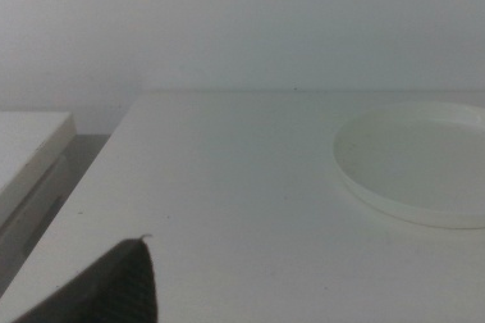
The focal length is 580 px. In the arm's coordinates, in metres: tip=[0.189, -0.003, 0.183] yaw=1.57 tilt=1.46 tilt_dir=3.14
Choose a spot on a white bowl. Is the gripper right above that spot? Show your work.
White bowl: at (448, 163)
Going straight down, the gripper lands: below the image
Error right in the image ≈ 0.114 m
Error up in the image ≈ 0.324 m
Image right, in the arm's axes = (cos(yaw), sin(yaw)) = (cos(1.57), sin(1.57)) = (0.001, 1.000)
Image up, in the arm's axes = (-sin(yaw), cos(yaw)) = (-1.000, 0.001)
Move = error right × image right + error up × image up = 0.114 × (0.001, 1.000) + 0.324 × (-1.000, 0.001) = (-0.324, 0.114) m
New position = tip + move = (0.189, -0.003) + (-0.324, 0.114) = (-0.135, 0.111) m
Length of the move = √((-0.324)² + 0.114²) = 0.343 m
Lined up (within 0.02 m)? 0.343 ≥ 0.02, so no
